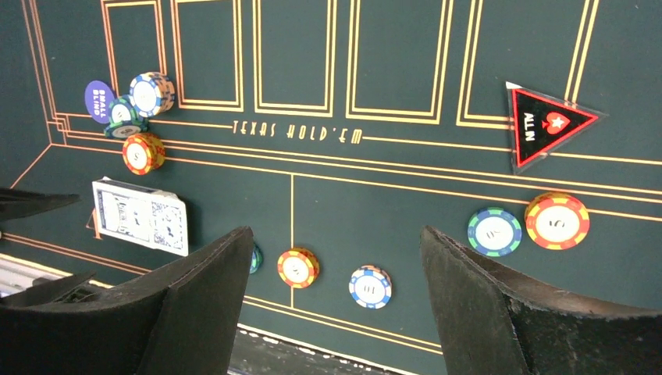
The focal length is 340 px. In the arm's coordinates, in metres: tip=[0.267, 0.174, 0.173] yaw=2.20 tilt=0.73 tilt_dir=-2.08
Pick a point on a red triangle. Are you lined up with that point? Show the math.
Red triangle: pixel (546, 126)
Where the gripper would land if lowered straight down: (399, 194)
Error right in the image ≈ 0.107 m
Error up in the image ≈ 0.058 m
Image right, in the arm's axes = (cos(yaw), sin(yaw)) = (cos(2.20), sin(2.20)) = (-0.589, 0.808)
Image up, in the arm's axes = (-sin(yaw), cos(yaw)) = (-0.808, -0.589)
Move = error right · image right + error up · image up = 0.107 · (-0.589, 0.808) + 0.058 · (-0.808, -0.589) = (-0.110, 0.052) m
Target = tip + move = (0.267, 0.174) + (-0.110, 0.052) = (0.157, 0.226) m
Length of the move = √((-0.110)² + 0.052²) = 0.122 m
Lined up (within 0.02 m)? 0.122 ≥ 0.02, so no
